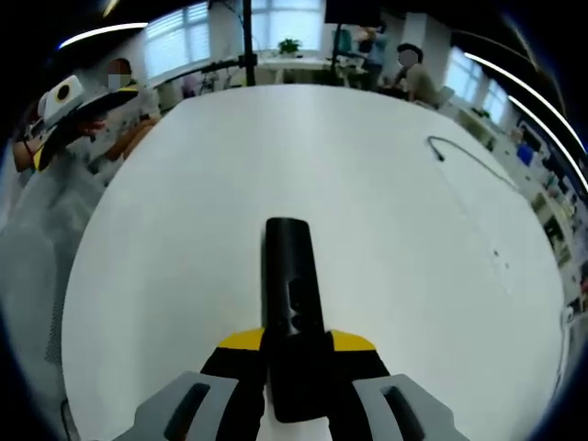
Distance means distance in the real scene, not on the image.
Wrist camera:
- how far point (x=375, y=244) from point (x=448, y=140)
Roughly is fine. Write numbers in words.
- fifty-two centimetres
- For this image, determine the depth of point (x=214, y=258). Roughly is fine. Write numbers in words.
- sixteen centimetres
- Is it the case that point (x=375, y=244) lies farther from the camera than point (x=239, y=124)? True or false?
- false
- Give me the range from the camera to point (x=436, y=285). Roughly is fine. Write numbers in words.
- fifteen centimetres
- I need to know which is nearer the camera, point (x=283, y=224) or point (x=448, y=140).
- point (x=283, y=224)
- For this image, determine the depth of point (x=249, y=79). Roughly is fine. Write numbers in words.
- sixty centimetres
